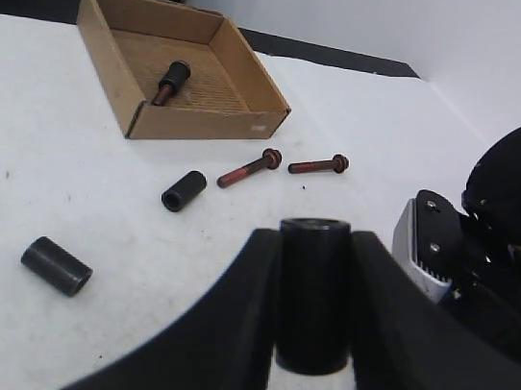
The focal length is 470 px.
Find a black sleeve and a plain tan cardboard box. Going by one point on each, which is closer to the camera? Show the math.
Black sleeve: at (312, 314), depth ≈ 10.6 cm
Plain tan cardboard box: at (207, 124), depth ≈ 40.7 cm
Compare the depths: 10.6 < 40.7
Answer: black sleeve
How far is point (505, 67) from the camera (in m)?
0.794
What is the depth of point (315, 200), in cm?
44.5
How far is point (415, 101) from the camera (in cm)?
78.1
